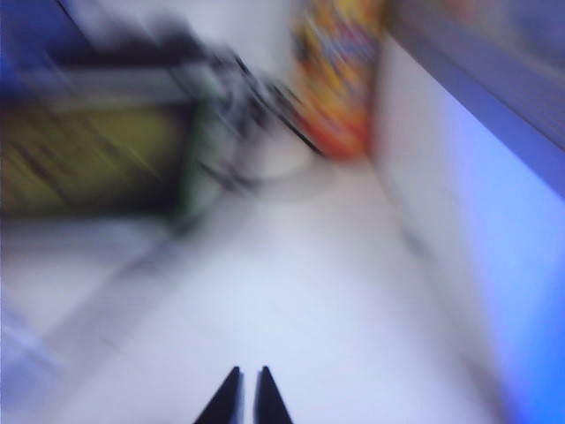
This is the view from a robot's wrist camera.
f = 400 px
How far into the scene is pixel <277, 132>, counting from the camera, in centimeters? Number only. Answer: 53.9
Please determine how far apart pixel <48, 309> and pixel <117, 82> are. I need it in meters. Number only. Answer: 0.295
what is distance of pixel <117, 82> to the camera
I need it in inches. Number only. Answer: 19.3
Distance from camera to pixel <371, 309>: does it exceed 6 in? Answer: Yes.
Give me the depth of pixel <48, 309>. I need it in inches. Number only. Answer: 12.2
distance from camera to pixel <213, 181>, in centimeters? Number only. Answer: 44.6
